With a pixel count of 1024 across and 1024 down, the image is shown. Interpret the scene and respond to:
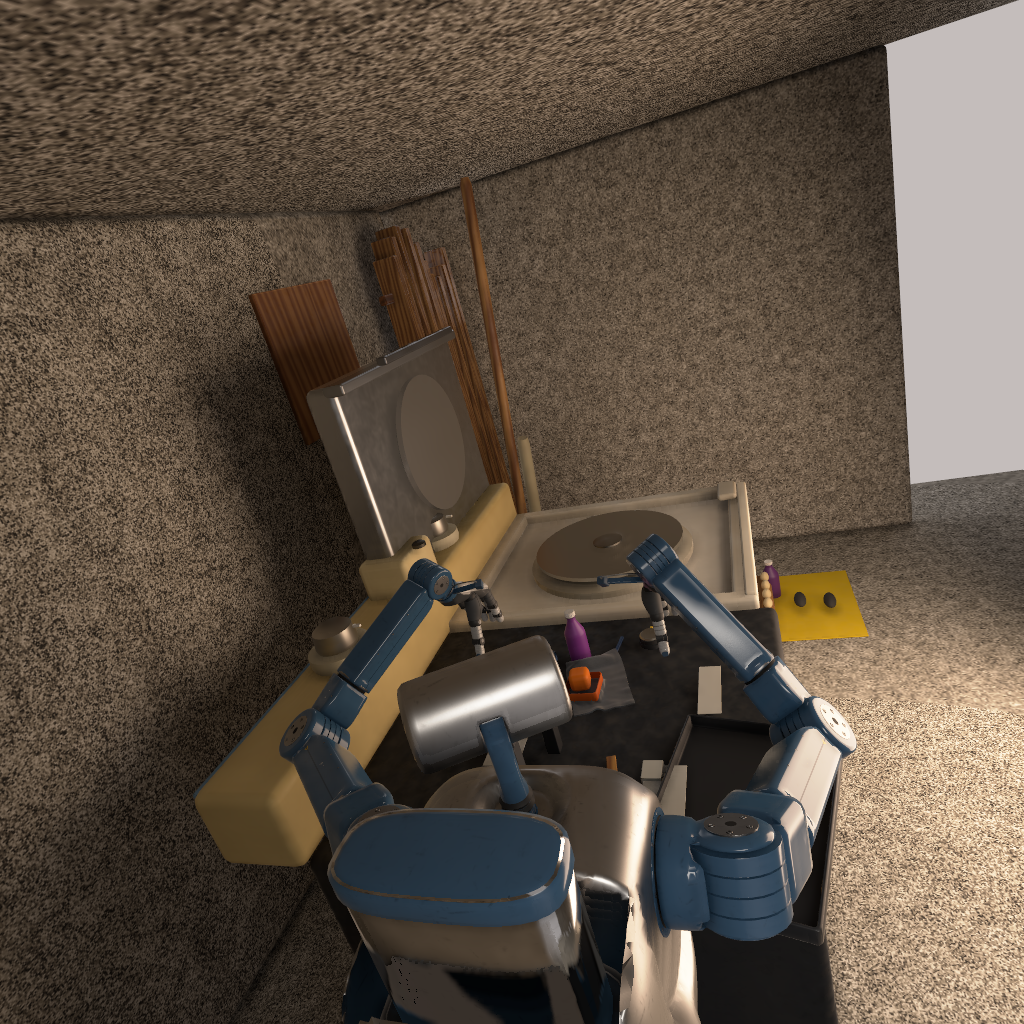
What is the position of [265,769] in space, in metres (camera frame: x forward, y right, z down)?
(1.652, -0.614, 0.641)

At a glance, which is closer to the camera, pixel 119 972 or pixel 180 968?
pixel 119 972

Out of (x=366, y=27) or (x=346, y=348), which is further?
(x=346, y=348)

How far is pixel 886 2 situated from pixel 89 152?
2610 millimetres

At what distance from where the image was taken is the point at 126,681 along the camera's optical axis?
6.627 feet

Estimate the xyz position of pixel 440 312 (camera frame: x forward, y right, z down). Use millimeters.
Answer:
(3922, -423, -1180)

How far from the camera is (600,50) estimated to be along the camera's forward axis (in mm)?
1913

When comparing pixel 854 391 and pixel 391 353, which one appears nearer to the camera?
pixel 391 353

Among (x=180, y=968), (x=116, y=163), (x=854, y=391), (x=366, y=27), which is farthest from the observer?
(x=854, y=391)

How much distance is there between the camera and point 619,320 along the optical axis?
13.063 feet

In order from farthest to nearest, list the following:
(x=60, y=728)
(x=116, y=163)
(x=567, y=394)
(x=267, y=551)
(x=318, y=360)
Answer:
(x=567, y=394)
(x=318, y=360)
(x=267, y=551)
(x=60, y=728)
(x=116, y=163)

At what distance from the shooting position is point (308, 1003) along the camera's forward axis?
2215mm

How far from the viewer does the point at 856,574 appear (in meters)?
3.687

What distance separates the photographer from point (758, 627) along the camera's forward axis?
2030 millimetres

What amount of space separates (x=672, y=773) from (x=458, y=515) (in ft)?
5.331

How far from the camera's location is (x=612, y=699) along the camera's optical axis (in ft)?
6.202

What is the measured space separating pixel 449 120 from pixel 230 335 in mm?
1169

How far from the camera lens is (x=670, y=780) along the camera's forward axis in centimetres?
154.1

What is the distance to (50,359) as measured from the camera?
6.337 feet

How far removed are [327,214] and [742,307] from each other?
2.319 meters

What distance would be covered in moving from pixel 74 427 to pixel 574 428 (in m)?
2.931

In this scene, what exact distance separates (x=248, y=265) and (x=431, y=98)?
1251mm

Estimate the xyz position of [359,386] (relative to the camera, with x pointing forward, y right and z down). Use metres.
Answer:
(2.244, -0.516, -0.425)
